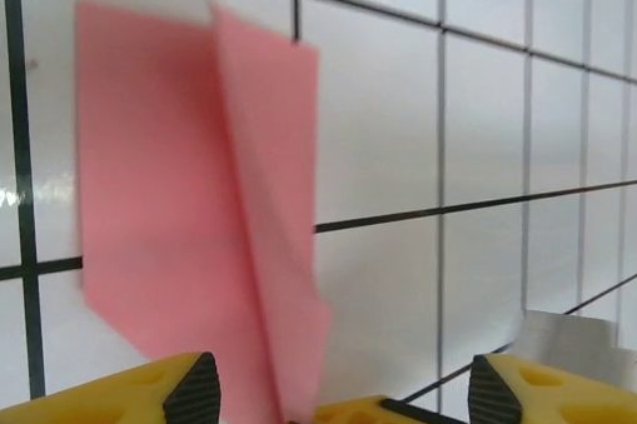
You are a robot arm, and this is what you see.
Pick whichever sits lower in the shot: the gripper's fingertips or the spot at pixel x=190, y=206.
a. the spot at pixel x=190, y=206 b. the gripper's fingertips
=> b
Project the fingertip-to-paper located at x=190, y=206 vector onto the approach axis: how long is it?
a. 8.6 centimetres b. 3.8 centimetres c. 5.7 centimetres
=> a
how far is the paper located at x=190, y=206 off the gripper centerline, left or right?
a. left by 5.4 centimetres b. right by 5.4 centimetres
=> a
